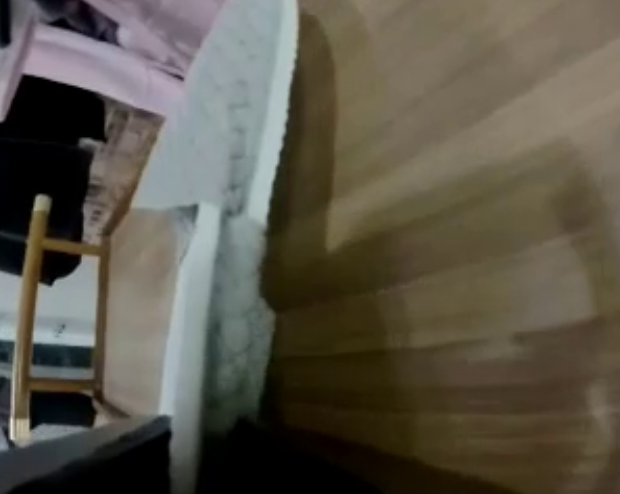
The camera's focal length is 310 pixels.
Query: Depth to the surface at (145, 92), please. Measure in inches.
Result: 14.6 inches
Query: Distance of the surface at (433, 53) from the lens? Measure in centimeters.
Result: 10.3 centimeters
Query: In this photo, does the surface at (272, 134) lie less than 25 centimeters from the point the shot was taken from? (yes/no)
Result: Yes
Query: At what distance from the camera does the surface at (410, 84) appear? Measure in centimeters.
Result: 10.9 centimeters
